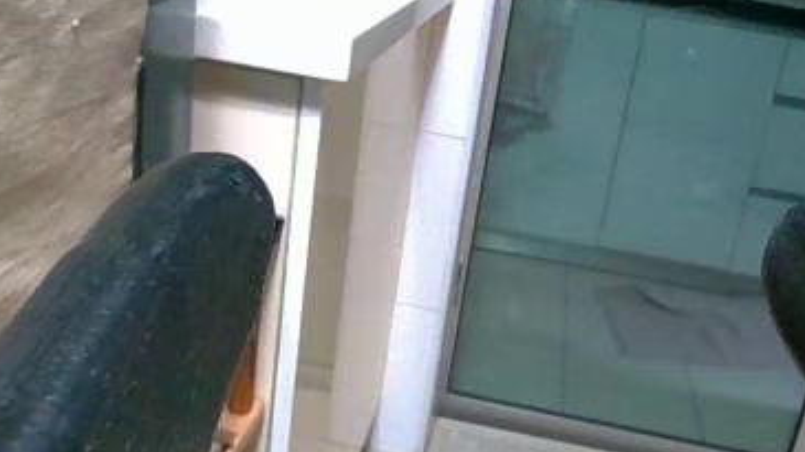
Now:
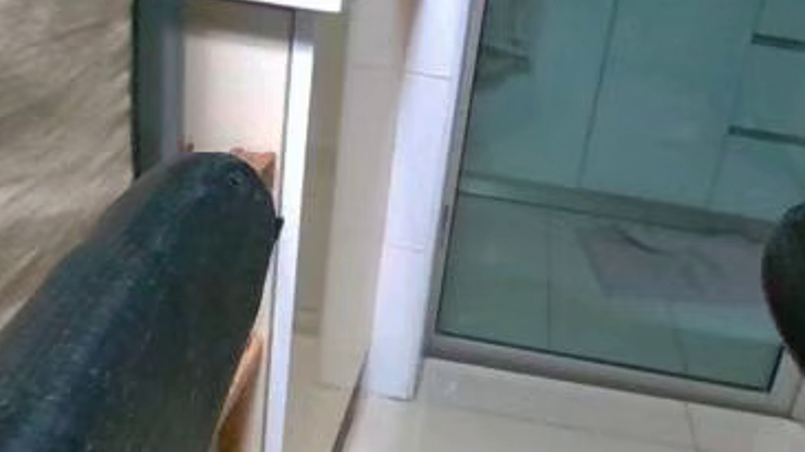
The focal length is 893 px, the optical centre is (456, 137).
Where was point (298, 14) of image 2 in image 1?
[306, 82]
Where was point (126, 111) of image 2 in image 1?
[128, 180]
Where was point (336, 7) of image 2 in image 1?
[344, 77]
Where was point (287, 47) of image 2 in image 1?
[295, 114]
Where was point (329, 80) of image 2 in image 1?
[339, 143]
